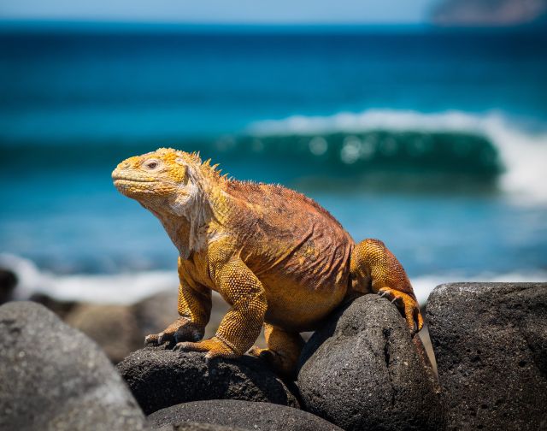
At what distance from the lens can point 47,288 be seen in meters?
15.9

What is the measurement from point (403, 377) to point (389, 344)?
0.32 metres

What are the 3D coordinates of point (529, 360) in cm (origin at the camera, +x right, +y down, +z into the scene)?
(187, 106, 607)

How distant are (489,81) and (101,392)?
35.3 meters

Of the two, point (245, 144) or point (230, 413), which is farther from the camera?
point (245, 144)

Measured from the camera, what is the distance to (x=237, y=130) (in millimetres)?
30828

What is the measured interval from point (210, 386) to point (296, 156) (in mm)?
22101

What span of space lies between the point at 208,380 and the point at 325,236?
1.51 metres

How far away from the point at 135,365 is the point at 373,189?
18.7 meters

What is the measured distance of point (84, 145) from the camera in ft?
96.7

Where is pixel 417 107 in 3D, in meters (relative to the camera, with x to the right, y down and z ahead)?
(5.87, -4.41, 33.91)

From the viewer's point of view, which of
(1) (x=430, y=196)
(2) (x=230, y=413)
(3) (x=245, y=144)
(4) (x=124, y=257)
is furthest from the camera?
(3) (x=245, y=144)

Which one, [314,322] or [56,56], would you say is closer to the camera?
[314,322]

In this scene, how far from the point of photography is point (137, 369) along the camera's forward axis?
251 inches

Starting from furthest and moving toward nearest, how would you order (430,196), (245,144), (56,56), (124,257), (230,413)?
(56,56), (245,144), (430,196), (124,257), (230,413)

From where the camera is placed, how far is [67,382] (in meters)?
4.45

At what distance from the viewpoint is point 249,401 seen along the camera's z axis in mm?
6312

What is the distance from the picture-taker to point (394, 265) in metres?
6.91

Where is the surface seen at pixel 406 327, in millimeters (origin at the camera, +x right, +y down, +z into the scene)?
(1048, 879, 6559)

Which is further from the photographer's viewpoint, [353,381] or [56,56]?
[56,56]

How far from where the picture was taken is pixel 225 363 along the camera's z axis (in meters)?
6.45

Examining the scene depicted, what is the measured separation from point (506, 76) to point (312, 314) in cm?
3405

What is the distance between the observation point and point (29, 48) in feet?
152
